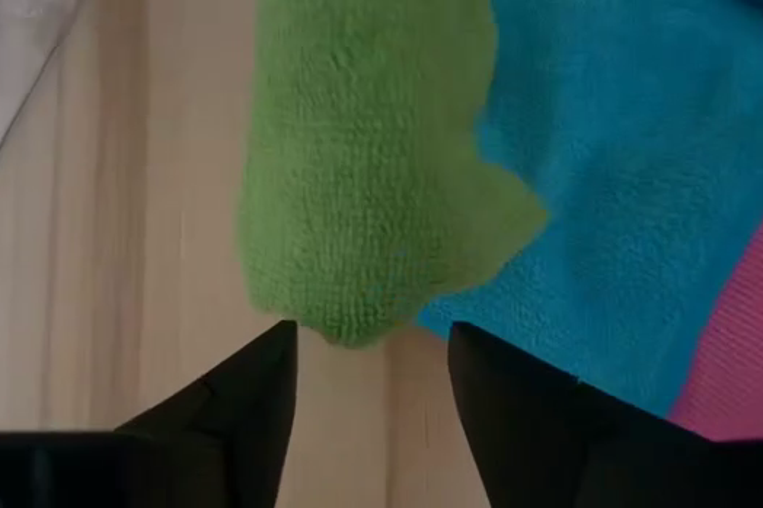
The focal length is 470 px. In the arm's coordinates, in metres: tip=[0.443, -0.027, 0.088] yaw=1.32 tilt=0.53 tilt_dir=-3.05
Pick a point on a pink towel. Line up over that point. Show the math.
Pink towel: pixel (738, 402)
Where the gripper would land: (383, 348)
Error right in the picture ≈ 0.095 m
Error up in the picture ≈ -0.017 m
Picture right, in the arm's axes = (cos(yaw), sin(yaw)) = (cos(1.32), sin(1.32)) = (0.248, 0.969)
Picture up, in the arm's axes = (-sin(yaw), cos(yaw)) = (-0.969, 0.248)
Move = error right × picture right + error up × picture up = 0.095 × (0.248, 0.969) + (-0.017) × (-0.969, 0.248) = (0.040, 0.088) m
Target = tip + move = (0.443, -0.027) + (0.040, 0.088) = (0.483, 0.061) m
Length of the move = √(0.040² + 0.088²) = 0.097 m
Lined up before the move (within 0.02 m)? 0.097 ≥ 0.02, so no
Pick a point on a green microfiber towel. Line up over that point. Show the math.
Green microfiber towel: pixel (386, 223)
Where the gripper would land: (383, 348)
Error right in the picture ≈ 0.004 m
Error up in the picture ≈ 0.025 m
Picture right, in the arm's axes = (cos(yaw), sin(yaw)) = (cos(1.32), sin(1.32)) = (0.248, 0.969)
Picture up, in the arm's axes = (-sin(yaw), cos(yaw)) = (-0.969, 0.248)
Move = error right × picture right + error up × picture up = 0.004 × (0.248, 0.969) + 0.025 × (-0.969, 0.248) = (-0.023, 0.010) m
Target = tip + move = (0.443, -0.027) + (-0.023, 0.010) = (0.420, -0.017) m
Length of the move = √((-0.023)² + 0.010²) = 0.025 m
Lined up before the move (within 0.02 m)? 0.025 ≥ 0.02, so no
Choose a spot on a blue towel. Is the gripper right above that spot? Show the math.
Blue towel: pixel (642, 122)
Where the gripper would land: (383, 348)
Error right in the picture ≈ 0.084 m
Error up in the picture ≈ 0.074 m
Picture right, in the arm's axes = (cos(yaw), sin(yaw)) = (cos(1.32), sin(1.32)) = (0.248, 0.969)
Picture up, in the arm's axes = (-sin(yaw), cos(yaw)) = (-0.969, 0.248)
Move = error right × picture right + error up × picture up = 0.084 × (0.248, 0.969) + 0.074 × (-0.969, 0.248) = (-0.051, 0.100) m
Target = tip + move = (0.443, -0.027) + (-0.051, 0.100) = (0.392, 0.073) m
Length of the move = √((-0.051)² + 0.100²) = 0.112 m
Lined up (within 0.02 m)? 0.112 ≥ 0.02, so no
